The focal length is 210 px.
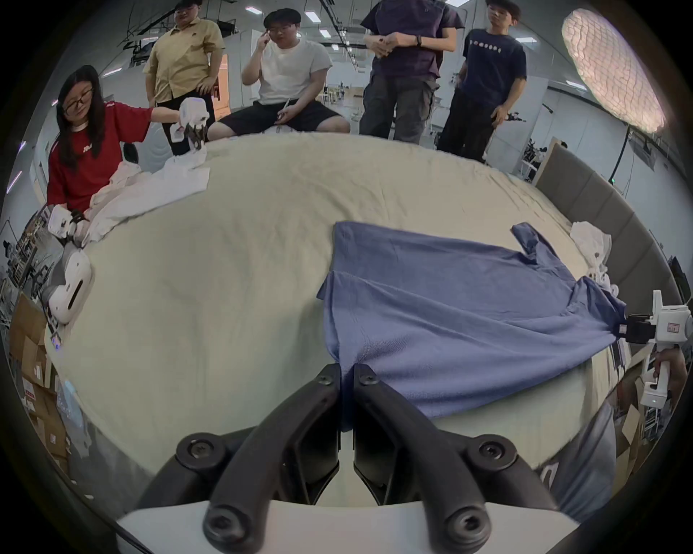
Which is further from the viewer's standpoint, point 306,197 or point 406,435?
point 306,197

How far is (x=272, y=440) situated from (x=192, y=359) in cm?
21.3

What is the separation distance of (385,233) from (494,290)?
0.205 meters

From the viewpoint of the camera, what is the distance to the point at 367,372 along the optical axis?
9.7 cm

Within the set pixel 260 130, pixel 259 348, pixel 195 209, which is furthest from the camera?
pixel 260 130

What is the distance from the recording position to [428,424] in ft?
0.185

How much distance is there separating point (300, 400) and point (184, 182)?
0.691 m

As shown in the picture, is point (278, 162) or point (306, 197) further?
point (278, 162)

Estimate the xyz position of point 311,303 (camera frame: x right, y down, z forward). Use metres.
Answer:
(-0.044, 0.033, 0.249)

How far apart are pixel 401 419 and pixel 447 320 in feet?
0.578

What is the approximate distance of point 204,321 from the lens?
0.705ft

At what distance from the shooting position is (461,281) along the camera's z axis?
11.00 inches

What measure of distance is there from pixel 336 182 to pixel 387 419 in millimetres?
481

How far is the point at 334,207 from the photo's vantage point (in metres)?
0.382

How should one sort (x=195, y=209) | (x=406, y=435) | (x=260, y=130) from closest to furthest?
1. (x=406, y=435)
2. (x=195, y=209)
3. (x=260, y=130)

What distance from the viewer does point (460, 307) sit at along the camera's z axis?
0.813ft

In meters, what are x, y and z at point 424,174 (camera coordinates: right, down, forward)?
(0.241, -0.324, 0.559)

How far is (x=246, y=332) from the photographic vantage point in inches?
8.50

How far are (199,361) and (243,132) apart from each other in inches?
50.70

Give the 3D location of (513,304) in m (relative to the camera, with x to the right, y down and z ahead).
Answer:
(0.267, 0.043, 0.256)

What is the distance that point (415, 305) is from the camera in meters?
0.212

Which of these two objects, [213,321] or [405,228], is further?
[405,228]

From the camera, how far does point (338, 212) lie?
0.373m
